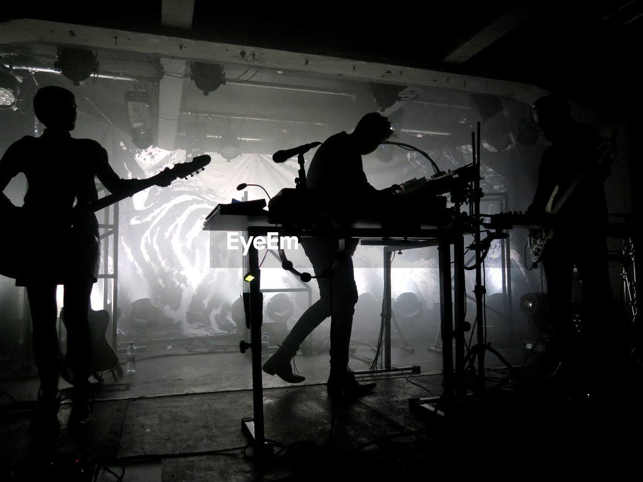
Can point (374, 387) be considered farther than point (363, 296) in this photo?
No

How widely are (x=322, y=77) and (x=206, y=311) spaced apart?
4650mm

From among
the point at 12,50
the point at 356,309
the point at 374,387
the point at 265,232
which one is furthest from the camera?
the point at 356,309

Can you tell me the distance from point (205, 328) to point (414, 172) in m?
5.36

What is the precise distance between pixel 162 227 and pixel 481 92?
5.80 m

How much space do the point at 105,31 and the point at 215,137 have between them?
4859 millimetres

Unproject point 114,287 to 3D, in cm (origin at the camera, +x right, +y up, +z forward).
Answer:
(-233, -53, 459)

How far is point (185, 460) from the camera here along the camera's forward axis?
1693mm

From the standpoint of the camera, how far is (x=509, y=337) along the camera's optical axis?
6.26 metres

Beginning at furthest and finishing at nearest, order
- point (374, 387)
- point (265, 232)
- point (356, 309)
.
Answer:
1. point (356, 309)
2. point (374, 387)
3. point (265, 232)

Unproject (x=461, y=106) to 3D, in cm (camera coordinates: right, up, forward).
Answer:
(258, 249, 759)

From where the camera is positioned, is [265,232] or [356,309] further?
[356,309]

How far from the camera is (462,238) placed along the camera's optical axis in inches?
82.4

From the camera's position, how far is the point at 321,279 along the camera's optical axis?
9.18ft

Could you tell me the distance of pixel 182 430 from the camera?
6.79ft

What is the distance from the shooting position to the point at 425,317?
7754 mm

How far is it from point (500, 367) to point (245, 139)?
21.6 ft

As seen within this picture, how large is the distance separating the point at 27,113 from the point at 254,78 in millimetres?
3323

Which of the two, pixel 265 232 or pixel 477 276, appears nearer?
pixel 265 232

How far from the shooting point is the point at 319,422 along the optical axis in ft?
7.13

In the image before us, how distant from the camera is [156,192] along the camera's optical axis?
773 centimetres

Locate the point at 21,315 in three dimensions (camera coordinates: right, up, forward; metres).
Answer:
(-4.04, -1.00, 5.47)

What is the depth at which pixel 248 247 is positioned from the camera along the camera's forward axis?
185 cm
